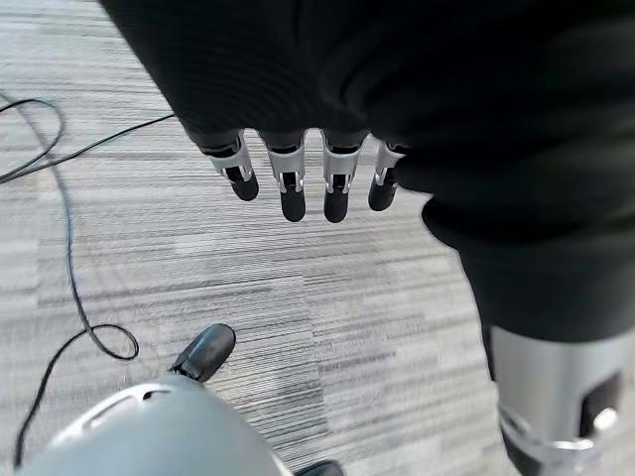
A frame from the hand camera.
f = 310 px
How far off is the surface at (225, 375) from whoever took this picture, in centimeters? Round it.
54 centimeters
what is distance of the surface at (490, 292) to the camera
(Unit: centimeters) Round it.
7 centimeters
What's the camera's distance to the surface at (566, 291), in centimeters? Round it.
6 centimeters
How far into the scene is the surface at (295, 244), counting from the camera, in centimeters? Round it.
63 centimeters
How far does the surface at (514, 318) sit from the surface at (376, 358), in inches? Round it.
23 inches
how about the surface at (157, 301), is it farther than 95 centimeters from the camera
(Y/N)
N
